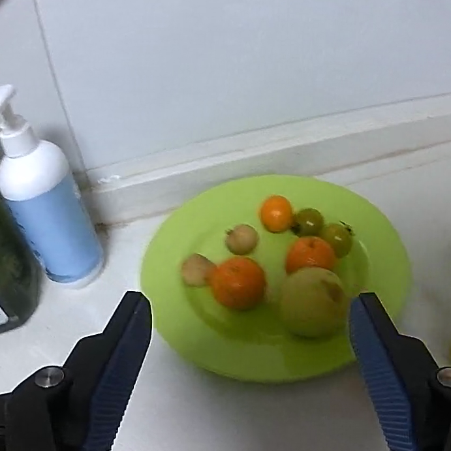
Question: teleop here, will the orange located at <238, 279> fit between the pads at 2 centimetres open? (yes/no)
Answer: no

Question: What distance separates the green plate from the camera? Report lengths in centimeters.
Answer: 27.4 centimetres

